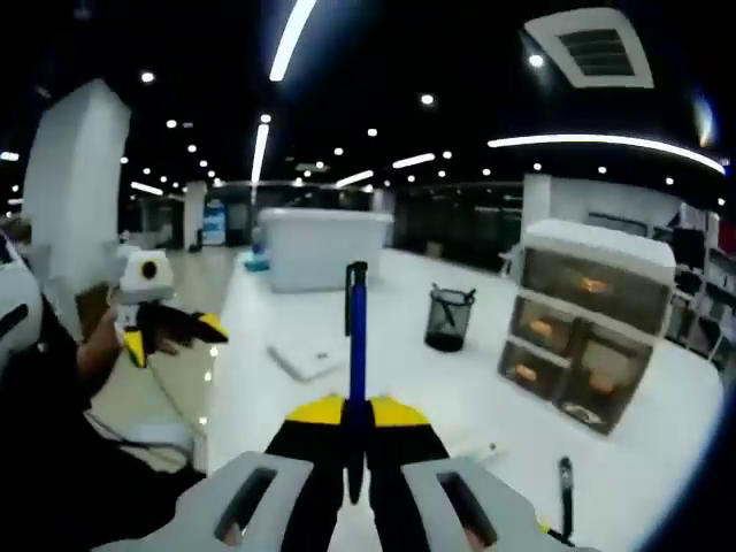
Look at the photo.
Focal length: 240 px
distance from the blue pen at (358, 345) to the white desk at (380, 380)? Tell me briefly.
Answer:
Around 0.243 meters.
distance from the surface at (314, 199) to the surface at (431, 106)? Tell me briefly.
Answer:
Around 4.148 meters.
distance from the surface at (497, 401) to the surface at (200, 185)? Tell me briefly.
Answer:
Around 7.638 meters.
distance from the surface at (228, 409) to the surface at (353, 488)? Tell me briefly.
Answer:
Around 0.215 meters.
